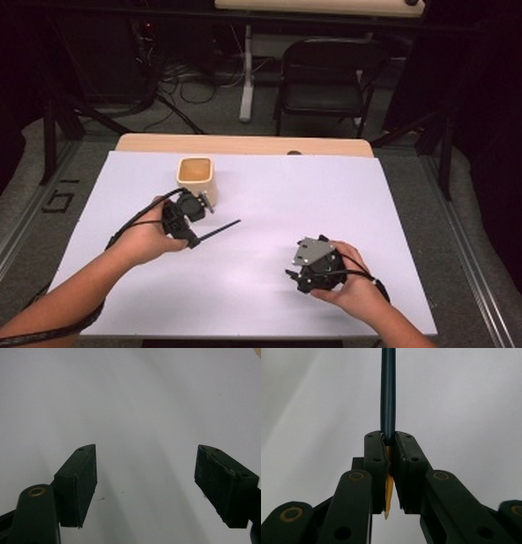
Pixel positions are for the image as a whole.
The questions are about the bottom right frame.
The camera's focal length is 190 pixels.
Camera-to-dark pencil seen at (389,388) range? Close to 9.1cm.
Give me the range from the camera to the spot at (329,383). I'd say 17.5cm.
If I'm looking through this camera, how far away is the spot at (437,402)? The depth is 18.9cm.
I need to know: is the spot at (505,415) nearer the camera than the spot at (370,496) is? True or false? false
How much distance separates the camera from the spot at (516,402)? About 19.7cm from the camera.
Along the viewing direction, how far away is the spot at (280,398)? I'd say 17.2cm.
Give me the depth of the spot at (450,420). Roughly 19.2cm from the viewpoint.
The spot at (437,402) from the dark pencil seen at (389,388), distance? Somewhere around 10.9cm.
